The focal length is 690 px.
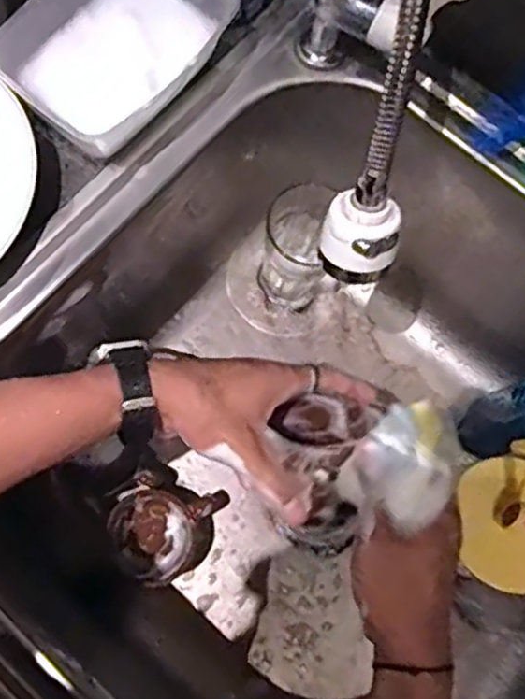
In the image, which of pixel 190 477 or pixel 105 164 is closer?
pixel 105 164

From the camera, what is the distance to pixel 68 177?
51.9 cm

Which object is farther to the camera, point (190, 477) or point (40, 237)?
point (190, 477)

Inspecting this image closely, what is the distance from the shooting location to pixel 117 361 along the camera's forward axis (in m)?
0.431

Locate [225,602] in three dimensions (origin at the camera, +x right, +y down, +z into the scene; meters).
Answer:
(-0.040, 0.254, 0.709)

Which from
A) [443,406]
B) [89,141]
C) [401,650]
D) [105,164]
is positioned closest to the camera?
[401,650]

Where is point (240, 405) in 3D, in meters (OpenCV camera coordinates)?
(-0.015, 0.035, 0.440)

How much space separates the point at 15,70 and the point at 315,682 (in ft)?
2.025

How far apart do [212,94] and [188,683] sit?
0.557 metres

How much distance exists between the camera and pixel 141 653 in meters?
0.696

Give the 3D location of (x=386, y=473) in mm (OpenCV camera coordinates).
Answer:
(73, 73, 424)

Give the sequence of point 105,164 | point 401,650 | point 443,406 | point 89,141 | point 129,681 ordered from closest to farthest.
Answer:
point 401,650 → point 89,141 → point 105,164 → point 129,681 → point 443,406

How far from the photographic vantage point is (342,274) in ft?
1.448

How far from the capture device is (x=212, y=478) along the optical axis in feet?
2.427

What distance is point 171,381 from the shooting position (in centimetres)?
43.3

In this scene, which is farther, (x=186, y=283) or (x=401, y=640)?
(x=186, y=283)

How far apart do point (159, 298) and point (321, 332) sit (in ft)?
0.628

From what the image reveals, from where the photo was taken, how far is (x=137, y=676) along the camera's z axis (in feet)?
2.278

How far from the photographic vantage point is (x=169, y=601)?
70.5cm

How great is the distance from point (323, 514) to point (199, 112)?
0.322 metres

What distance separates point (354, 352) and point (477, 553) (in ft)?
0.925

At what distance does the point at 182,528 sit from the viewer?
2.347 ft

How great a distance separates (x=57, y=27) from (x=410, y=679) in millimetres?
505
